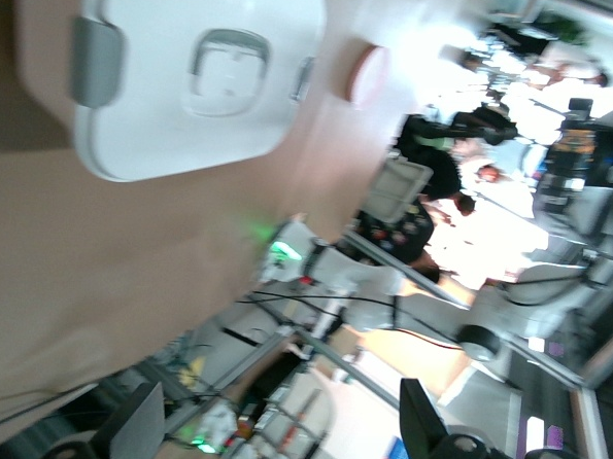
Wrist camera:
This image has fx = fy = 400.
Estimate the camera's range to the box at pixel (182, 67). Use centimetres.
38 cm
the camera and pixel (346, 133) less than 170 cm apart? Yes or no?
yes
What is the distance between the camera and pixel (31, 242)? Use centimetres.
53 cm
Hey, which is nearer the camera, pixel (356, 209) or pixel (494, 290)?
pixel (494, 290)
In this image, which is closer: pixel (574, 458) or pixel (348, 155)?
pixel (574, 458)
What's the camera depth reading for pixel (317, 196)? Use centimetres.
136 cm
